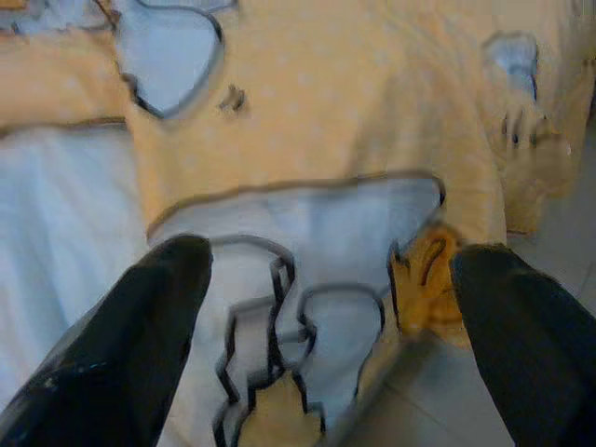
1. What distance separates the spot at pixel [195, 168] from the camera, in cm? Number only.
26.3
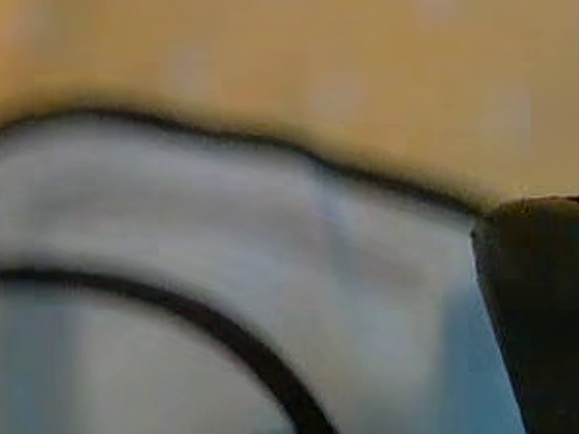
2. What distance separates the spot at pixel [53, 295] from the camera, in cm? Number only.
13.2
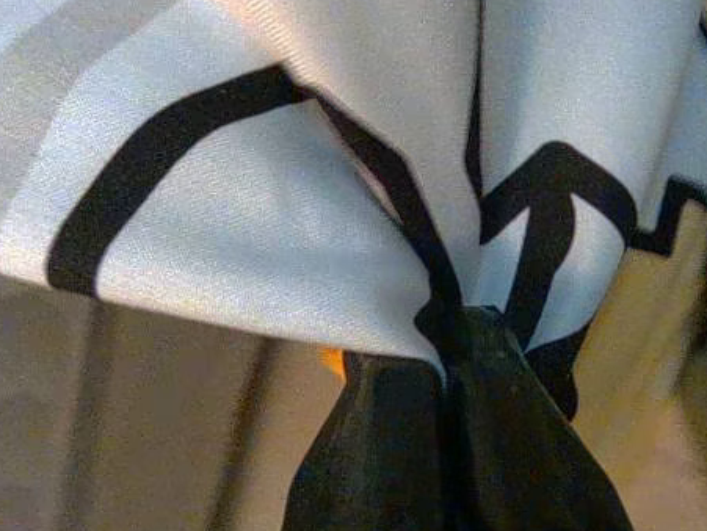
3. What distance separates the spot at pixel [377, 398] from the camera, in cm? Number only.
7.0
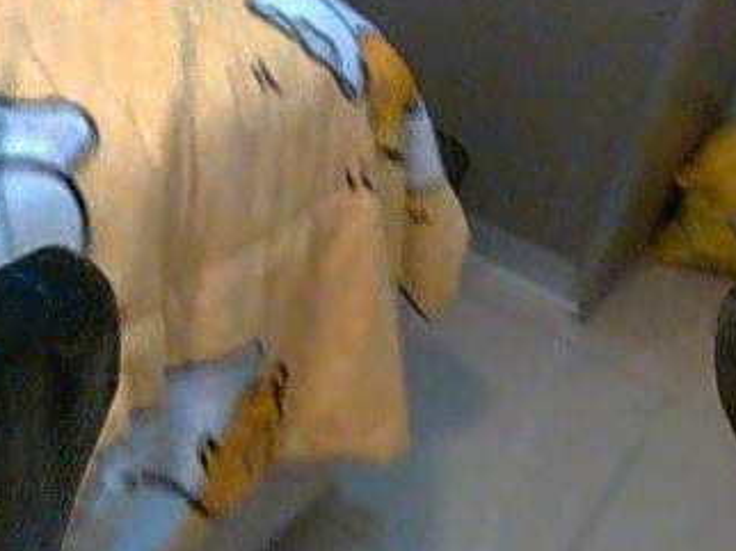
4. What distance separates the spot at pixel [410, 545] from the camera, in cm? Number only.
105.4
